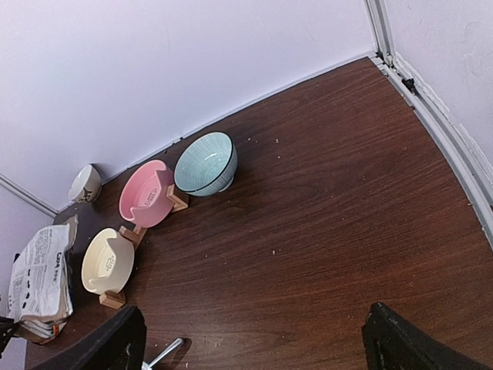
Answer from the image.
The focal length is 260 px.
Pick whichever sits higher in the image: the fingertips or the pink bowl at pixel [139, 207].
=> the pink bowl at pixel [139, 207]
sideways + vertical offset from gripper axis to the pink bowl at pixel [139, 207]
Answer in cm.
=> 18.1 cm to the left / 10.8 cm down
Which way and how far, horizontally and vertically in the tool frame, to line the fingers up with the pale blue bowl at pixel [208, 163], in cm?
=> 7.4 cm to the left / 5.8 cm down
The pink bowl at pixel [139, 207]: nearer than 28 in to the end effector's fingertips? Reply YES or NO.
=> YES
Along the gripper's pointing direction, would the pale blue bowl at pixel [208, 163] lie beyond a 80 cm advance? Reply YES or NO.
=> NO
